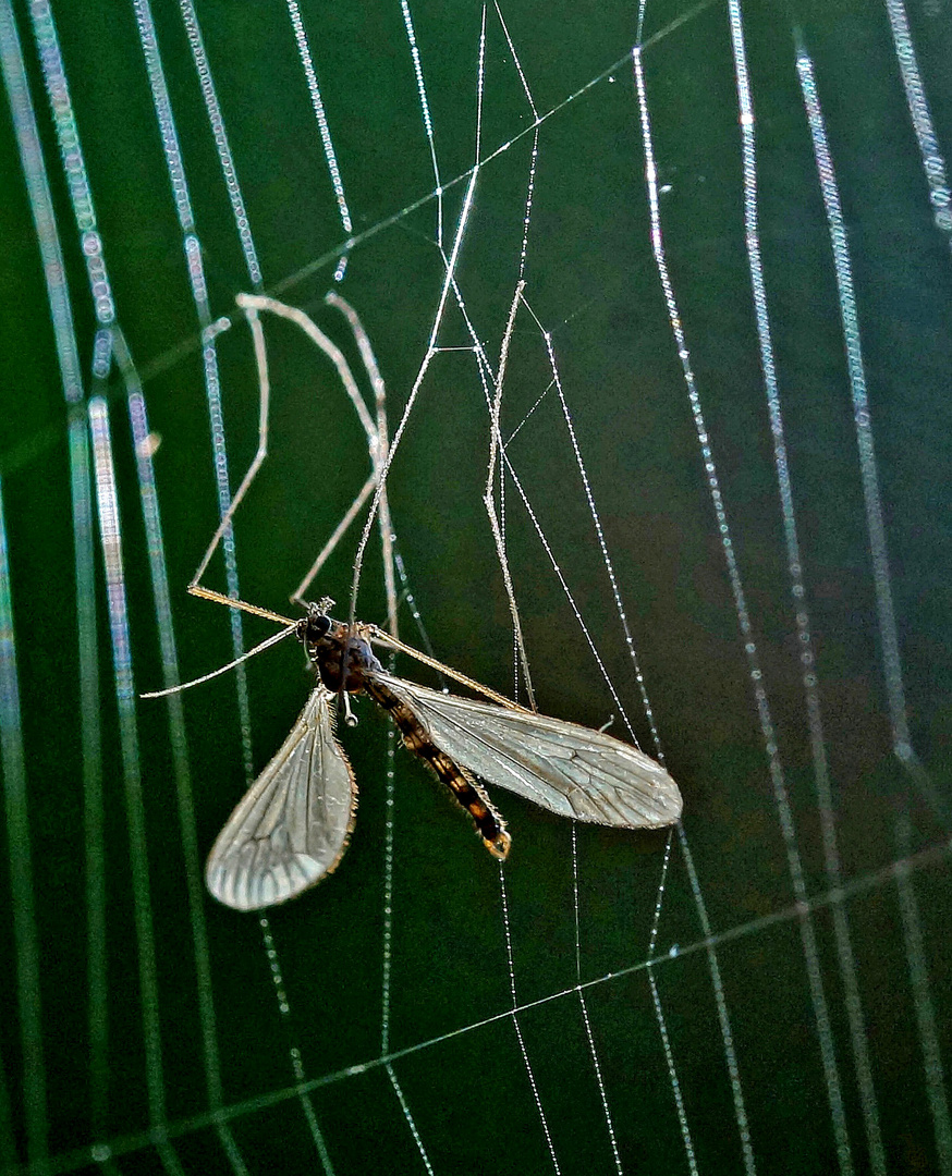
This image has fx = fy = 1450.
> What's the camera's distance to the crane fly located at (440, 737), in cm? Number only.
3
